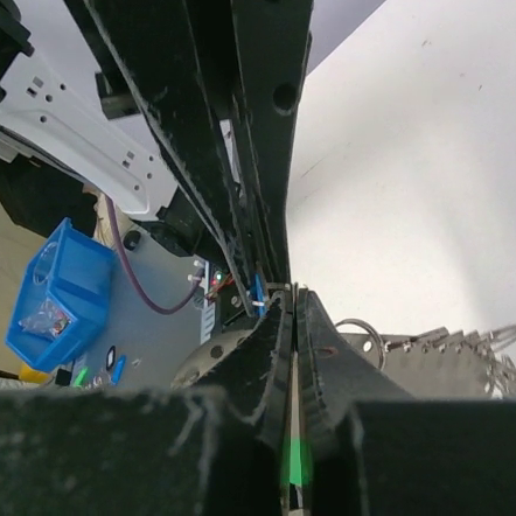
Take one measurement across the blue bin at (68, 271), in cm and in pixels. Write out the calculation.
Physical span ≈ 24.7 cm
Opposite edges: (20, 358), (103, 245)
Span in the image = √((103 - 20)² + (358 - 245)²) = 140 px
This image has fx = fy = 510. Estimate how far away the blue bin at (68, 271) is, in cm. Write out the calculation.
Depth = focal length · physical span / span in the image = 510 · 24.7 / 140 = 90.0 cm
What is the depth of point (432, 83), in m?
0.529
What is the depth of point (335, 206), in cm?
55.2
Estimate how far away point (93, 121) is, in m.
0.491
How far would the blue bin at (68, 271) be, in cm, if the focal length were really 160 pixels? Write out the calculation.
Depth = focal length · physical span / span in the image = 160 · 24.7 / 140 = 28.2 cm
